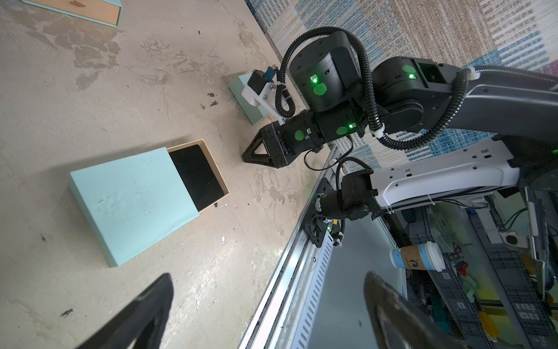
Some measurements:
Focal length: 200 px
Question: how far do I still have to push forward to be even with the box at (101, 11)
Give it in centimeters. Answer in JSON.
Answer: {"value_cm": 25.7}

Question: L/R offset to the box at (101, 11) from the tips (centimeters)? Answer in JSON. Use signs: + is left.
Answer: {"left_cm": 22.3}

